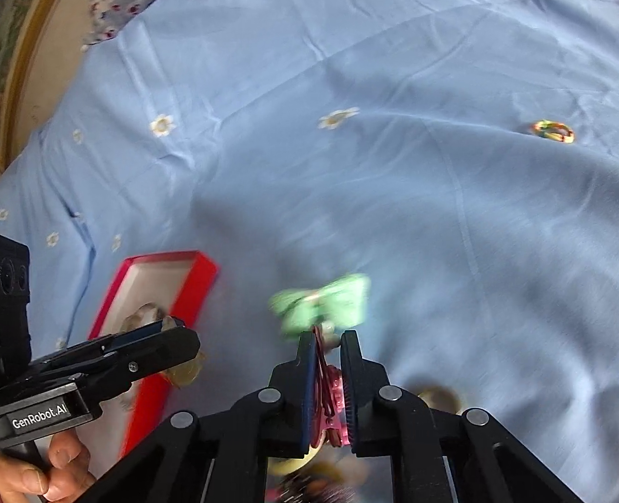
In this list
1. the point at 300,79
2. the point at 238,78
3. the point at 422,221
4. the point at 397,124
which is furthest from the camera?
the point at 238,78

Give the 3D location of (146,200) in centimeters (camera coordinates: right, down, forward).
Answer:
(-32.4, -10.4, 49.7)

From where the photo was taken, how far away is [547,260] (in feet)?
0.303

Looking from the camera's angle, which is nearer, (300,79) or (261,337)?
(261,337)

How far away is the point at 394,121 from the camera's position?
209mm

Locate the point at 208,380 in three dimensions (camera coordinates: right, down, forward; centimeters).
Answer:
(-7.3, 9.0, 17.9)

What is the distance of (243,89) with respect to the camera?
36.9 centimetres

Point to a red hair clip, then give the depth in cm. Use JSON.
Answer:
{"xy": [329, 387], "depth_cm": 11.1}

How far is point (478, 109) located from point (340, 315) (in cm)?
19.1

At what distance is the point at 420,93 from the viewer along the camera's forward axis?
8.72 inches

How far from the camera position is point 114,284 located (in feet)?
1.124

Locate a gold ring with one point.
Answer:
(438, 397)

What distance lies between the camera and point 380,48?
0.264m

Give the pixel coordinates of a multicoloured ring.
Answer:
[551, 130]

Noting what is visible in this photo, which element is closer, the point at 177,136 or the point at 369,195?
the point at 369,195

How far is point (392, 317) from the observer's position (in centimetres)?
13.3

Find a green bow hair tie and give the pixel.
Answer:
(324,301)

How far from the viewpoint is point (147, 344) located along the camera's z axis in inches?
4.79

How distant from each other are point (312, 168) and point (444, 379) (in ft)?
0.644

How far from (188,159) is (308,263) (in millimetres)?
359

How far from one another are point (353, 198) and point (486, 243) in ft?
0.301
